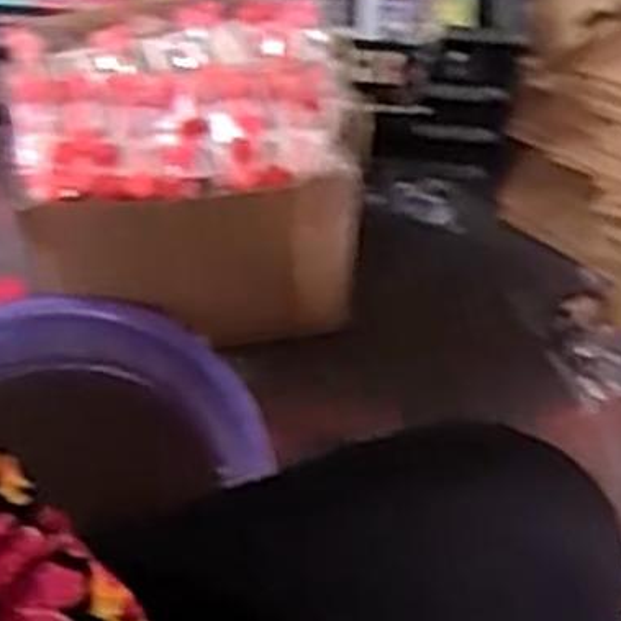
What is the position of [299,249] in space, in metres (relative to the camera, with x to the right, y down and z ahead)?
(-0.008, -0.044, 0.896)

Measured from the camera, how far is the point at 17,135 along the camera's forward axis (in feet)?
2.677

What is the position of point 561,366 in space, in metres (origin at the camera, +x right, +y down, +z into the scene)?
(0.201, 0.045, 0.999)

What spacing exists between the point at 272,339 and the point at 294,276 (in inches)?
4.23

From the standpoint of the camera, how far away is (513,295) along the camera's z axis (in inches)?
39.51

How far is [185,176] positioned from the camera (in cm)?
84.2

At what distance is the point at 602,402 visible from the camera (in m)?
0.981

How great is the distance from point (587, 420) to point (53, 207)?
44.9cm

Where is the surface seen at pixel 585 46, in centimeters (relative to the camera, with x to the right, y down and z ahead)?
(21.7, -20.8, 97.7)

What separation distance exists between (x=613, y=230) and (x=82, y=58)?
0.436 meters

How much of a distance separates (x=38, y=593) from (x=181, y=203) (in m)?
0.463

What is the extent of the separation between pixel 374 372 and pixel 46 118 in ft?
1.124

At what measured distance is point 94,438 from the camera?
97.4cm

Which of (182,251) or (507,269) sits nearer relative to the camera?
(182,251)

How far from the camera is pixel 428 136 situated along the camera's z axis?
3.562 feet

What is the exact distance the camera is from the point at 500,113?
103.6 cm

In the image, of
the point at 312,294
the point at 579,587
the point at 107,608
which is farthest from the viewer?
the point at 312,294

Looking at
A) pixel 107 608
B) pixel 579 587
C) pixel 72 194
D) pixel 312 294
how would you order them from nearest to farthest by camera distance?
pixel 107 608
pixel 579 587
pixel 72 194
pixel 312 294

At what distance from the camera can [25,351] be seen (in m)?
0.943

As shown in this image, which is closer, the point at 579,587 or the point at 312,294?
the point at 579,587

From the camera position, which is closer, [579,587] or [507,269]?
[579,587]

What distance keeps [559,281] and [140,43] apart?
39.7cm

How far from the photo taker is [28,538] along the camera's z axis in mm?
411
